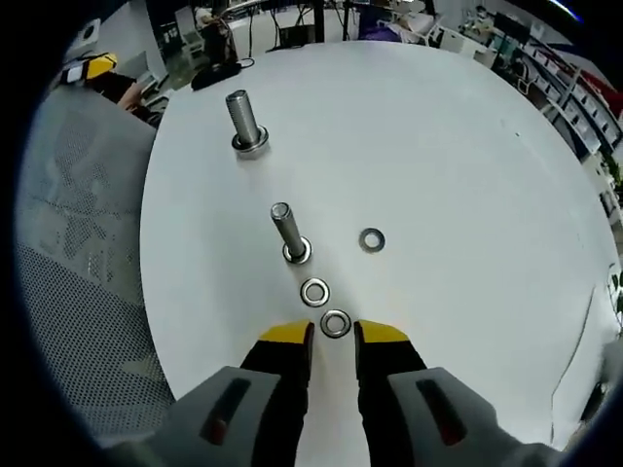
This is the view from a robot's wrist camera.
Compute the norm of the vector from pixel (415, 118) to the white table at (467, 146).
~7.7 centimetres
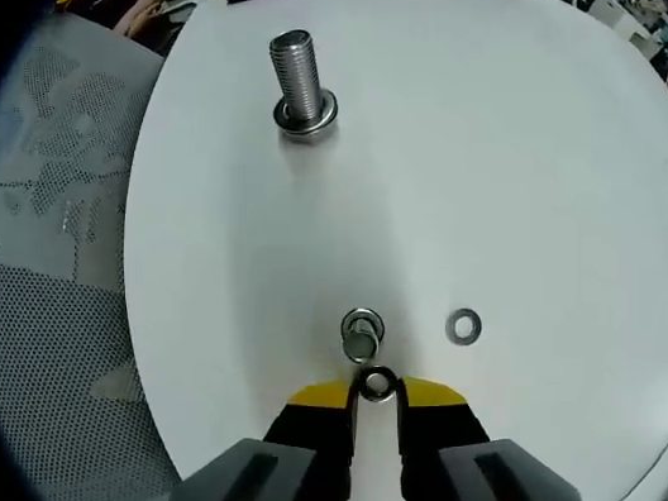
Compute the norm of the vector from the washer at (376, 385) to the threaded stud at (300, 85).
~15.0 centimetres
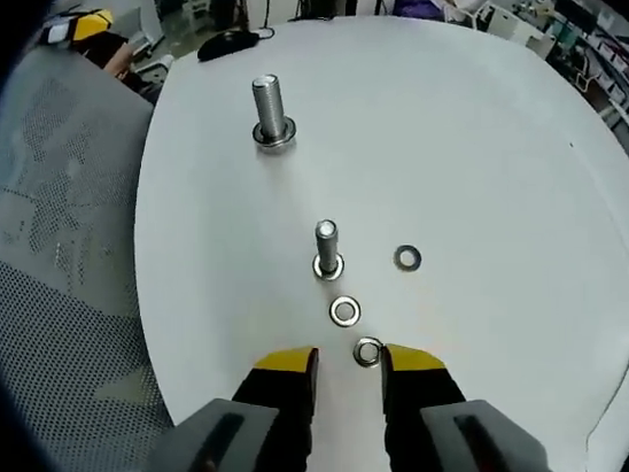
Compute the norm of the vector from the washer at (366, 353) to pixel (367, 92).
~25.4 centimetres
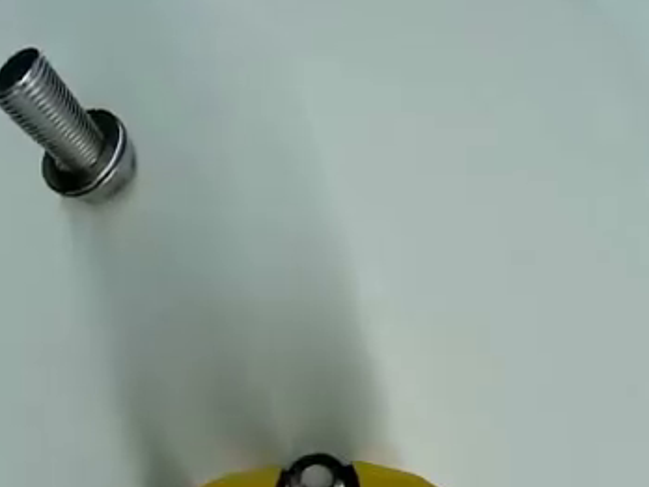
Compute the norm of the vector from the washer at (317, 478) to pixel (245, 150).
~12.1 centimetres
